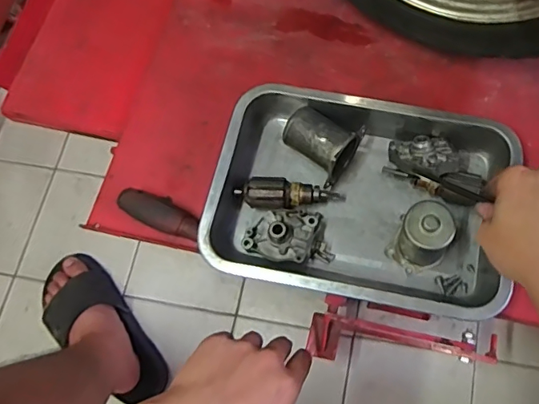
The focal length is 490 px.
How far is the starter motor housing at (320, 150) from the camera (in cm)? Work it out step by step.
Edges: (284, 128), (352, 160)
Physical span ≈ 8.4 cm
Span in the image = √((352 − 284)² + (160 − 128)²) = 75 px
Depth = focal length × physical span / span in the image = 490 × 8.4 / 75 = 54.9 cm
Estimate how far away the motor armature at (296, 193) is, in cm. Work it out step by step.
Edges: (233, 192), (345, 196)
Physical span ≈ 12.2 cm
Span in the image = √((345 − 233)² + (196 − 192)²) = 112 px
Depth = focal length × physical span / span in the image = 490 × 12.2 / 112 = 53.4 cm
